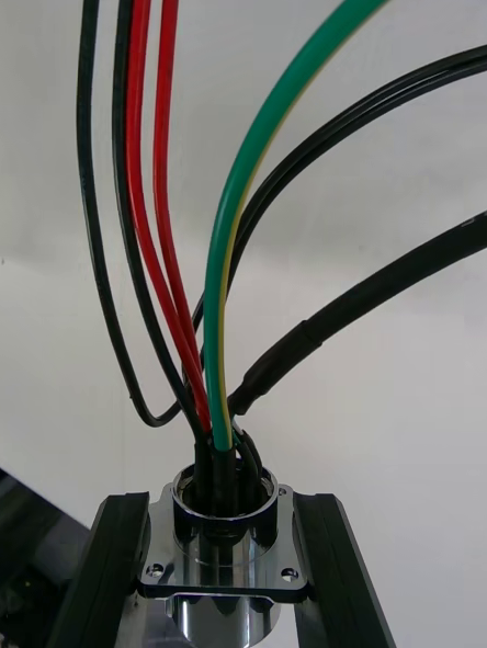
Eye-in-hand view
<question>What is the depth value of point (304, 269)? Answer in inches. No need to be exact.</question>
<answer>7</answer>
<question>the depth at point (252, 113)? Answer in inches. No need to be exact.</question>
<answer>6</answer>
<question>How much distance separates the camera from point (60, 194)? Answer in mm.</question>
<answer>216</answer>
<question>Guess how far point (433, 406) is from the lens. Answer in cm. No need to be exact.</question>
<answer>18</answer>
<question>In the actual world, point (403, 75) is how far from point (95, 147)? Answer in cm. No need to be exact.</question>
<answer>14</answer>
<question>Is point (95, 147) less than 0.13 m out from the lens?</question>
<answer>no</answer>
